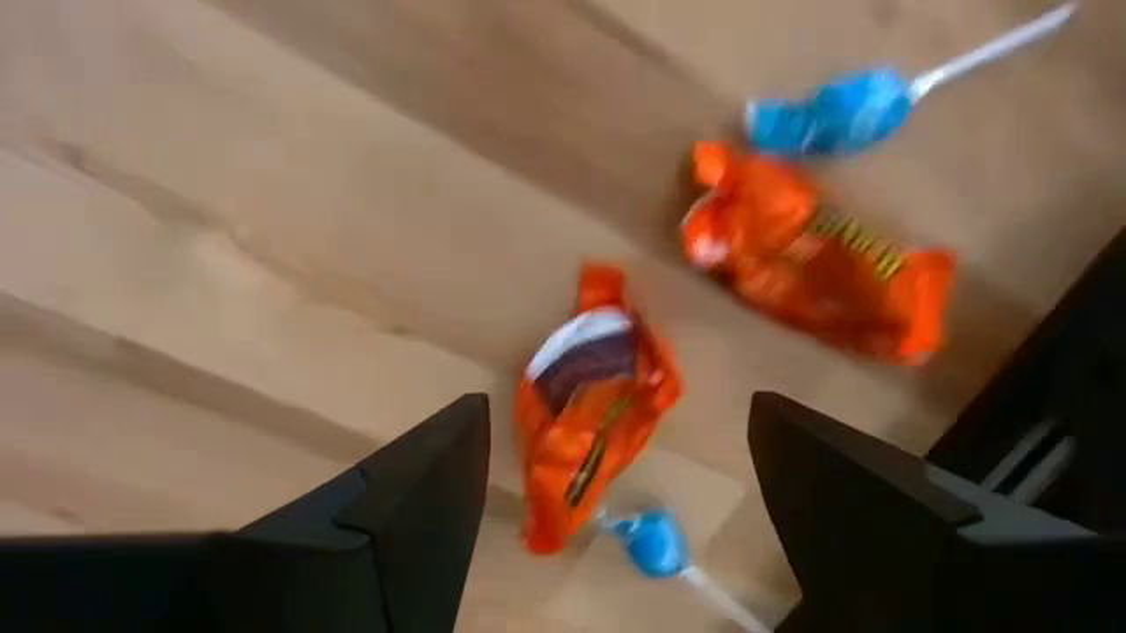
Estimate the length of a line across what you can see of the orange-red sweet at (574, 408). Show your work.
Physical span ≈ 3.9 cm
Edge pixels: (520, 377), (643, 449)
Apparent span = √((643 − 520)² + (449 − 377)²) = 143 px
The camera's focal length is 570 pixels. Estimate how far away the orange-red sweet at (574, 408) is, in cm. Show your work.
Distance = focal length × physical span ÷ apparent span = 570 × 3.9 ÷ 143 = 15.5 cm
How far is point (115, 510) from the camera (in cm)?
17.1
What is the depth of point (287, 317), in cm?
15.4
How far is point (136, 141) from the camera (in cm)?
13.3
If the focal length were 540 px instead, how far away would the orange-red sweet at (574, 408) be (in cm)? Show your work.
Distance = focal length × physical span ÷ apparent span = 540 × 3.9 ÷ 143 = 14.7 cm
